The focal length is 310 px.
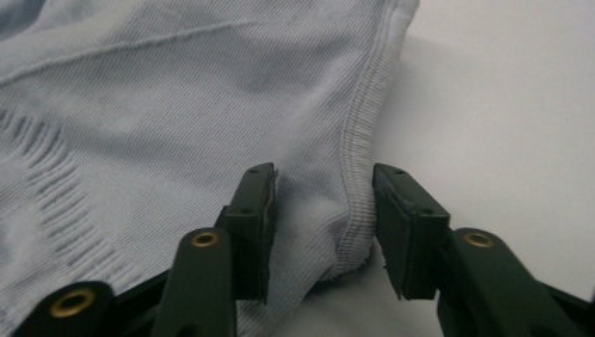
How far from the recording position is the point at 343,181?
97mm

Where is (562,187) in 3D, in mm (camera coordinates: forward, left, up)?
(120, -105, -8)

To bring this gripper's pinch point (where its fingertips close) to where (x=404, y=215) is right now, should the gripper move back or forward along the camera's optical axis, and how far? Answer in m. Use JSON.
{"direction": "back", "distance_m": 0.039}

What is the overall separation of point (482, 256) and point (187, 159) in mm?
122

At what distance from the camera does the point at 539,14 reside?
17.6 centimetres

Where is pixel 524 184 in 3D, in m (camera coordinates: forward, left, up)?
(0.122, -0.092, -0.007)

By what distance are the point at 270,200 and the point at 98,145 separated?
119 millimetres

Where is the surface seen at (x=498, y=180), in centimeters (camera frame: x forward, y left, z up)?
(12.4, -8.3, -0.5)

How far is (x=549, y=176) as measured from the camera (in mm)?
123

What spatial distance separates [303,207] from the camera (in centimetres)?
10.1

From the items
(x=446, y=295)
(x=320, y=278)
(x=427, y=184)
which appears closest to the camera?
(x=446, y=295)

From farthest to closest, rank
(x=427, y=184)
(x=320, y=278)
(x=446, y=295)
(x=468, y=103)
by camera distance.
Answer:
1. (x=468, y=103)
2. (x=427, y=184)
3. (x=320, y=278)
4. (x=446, y=295)

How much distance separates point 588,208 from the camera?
0.115 metres

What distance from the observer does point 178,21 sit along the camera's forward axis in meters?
0.160

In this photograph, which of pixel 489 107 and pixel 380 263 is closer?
pixel 380 263

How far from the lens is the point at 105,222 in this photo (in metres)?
0.125

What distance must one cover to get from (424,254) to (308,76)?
9.4 centimetres

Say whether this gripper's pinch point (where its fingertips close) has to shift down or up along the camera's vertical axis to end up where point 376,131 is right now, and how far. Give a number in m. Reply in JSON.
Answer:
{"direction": "up", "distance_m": 0.024}

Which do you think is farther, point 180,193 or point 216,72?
point 216,72

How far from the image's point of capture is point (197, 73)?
0.526 ft

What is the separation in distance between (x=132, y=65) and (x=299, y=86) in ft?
0.308

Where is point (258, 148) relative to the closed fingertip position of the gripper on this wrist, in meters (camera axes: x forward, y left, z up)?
(0.022, 0.026, 0.015)

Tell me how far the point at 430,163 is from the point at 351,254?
63mm

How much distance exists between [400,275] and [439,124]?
92 mm

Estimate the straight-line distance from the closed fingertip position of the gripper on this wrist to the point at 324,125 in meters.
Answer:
0.022

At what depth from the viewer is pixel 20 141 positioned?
16.0cm
